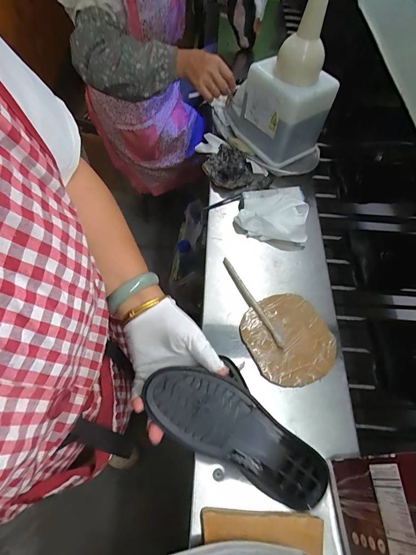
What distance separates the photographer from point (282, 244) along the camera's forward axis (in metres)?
0.64

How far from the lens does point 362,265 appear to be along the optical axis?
24.21 inches

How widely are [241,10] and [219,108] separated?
31.7cm

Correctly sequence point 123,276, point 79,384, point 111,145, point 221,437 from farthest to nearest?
1. point 111,145
2. point 123,276
3. point 221,437
4. point 79,384

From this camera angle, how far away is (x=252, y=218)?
621 mm

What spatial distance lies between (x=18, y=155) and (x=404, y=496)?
1.486ft

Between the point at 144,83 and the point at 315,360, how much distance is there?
2.260 ft

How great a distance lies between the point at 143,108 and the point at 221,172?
0.54 metres

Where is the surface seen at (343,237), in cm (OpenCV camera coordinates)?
(30.4, -8.9, 68.6)

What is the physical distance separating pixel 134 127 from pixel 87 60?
0.35 metres

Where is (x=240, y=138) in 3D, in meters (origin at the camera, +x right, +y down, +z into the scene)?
(0.078, -0.337, 0.744)

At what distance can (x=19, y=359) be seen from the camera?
200mm

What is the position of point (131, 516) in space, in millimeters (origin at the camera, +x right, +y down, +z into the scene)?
(-247, 771, 988)

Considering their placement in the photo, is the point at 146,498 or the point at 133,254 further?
the point at 146,498

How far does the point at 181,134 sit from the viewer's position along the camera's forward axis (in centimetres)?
109.4

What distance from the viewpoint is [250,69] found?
0.64 metres

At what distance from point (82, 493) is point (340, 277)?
42.36 inches

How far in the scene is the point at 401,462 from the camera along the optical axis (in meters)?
0.32

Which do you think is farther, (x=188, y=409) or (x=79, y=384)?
(x=188, y=409)

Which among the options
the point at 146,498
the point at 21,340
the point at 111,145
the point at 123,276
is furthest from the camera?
the point at 111,145

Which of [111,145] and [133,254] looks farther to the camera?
[111,145]

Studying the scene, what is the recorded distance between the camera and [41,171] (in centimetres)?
21.6

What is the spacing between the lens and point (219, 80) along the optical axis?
26.96 inches
